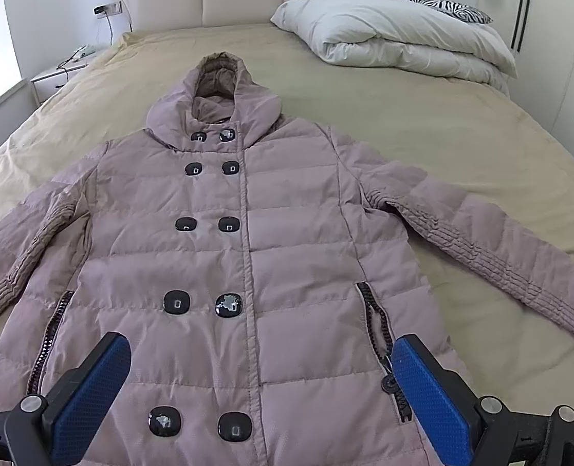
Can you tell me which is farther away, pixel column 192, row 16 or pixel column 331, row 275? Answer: Pixel column 192, row 16 lies farther out.
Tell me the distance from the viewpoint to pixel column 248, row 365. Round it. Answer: It's roughly 10 inches from the lens.
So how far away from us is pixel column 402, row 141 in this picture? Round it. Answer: Around 24 inches.
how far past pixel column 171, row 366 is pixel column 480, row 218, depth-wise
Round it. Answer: Roughly 8 inches.
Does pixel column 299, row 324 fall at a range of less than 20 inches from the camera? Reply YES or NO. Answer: YES
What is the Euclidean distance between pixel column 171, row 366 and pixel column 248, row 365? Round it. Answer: roughly 3 inches
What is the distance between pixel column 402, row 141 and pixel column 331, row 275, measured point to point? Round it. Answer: Around 16 inches, point to point.
